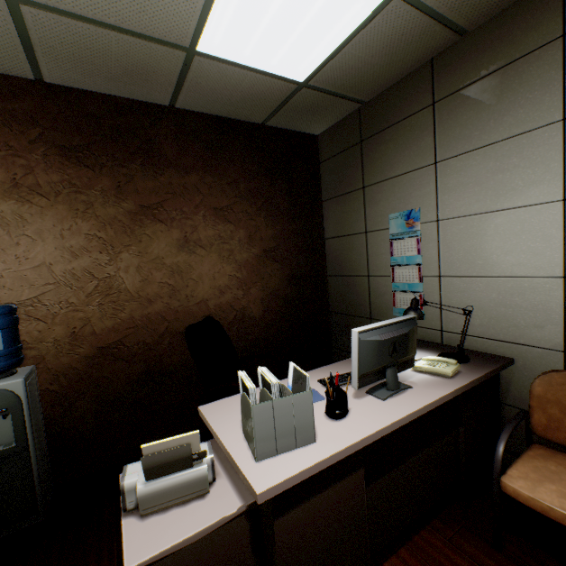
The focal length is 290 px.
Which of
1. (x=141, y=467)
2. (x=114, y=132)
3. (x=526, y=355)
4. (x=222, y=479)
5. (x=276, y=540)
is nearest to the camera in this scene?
(x=276, y=540)

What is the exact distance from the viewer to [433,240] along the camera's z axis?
2563 millimetres

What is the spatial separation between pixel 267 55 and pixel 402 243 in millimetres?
1971

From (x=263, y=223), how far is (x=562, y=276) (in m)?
2.59

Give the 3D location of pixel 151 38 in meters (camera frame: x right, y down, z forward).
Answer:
(-0.90, -1.69, 1.99)

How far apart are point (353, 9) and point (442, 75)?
3.18 feet

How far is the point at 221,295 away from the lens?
122 inches

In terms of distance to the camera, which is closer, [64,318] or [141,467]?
[141,467]

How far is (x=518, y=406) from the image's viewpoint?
2.15 m

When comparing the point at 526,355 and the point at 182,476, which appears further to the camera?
the point at 526,355

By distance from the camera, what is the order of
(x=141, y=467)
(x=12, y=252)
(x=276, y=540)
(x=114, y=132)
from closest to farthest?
(x=276, y=540), (x=141, y=467), (x=12, y=252), (x=114, y=132)

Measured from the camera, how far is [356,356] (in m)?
1.59

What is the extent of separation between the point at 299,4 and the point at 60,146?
6.92 ft

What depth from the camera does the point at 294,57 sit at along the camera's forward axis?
7.45 feet

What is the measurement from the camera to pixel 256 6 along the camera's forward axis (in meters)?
1.80

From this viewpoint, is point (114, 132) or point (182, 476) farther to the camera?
point (114, 132)

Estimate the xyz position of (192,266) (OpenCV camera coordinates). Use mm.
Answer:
(-926, -171, 2940)

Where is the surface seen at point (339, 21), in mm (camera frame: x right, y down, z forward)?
(381, -1775, 1962)

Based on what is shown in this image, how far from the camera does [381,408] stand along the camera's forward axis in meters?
1.55

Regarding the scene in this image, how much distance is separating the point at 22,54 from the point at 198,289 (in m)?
2.15

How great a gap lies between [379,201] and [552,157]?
1360mm

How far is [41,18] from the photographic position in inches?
69.0

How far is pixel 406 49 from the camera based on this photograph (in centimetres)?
229
